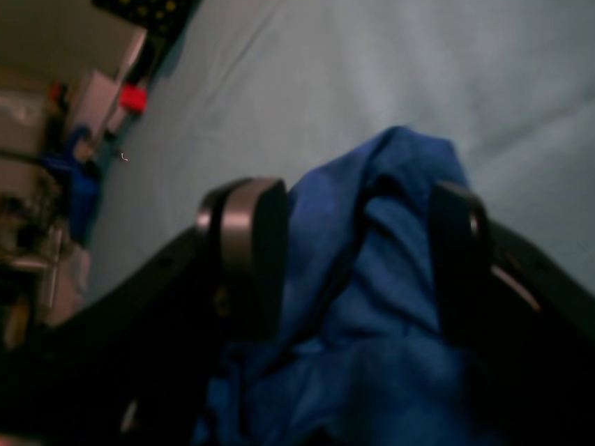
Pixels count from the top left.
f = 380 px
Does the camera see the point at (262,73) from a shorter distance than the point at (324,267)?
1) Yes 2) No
2)

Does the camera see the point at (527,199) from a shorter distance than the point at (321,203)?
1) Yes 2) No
1)

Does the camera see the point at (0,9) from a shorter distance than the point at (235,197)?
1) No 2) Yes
1)

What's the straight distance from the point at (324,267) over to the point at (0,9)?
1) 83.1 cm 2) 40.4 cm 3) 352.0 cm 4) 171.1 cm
1)

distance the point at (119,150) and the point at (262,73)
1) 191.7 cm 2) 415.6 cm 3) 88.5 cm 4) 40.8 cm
4)

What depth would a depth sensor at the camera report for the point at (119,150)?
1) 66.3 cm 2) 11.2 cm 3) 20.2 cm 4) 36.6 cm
1)

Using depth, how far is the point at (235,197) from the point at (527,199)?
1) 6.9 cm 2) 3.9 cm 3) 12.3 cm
3)

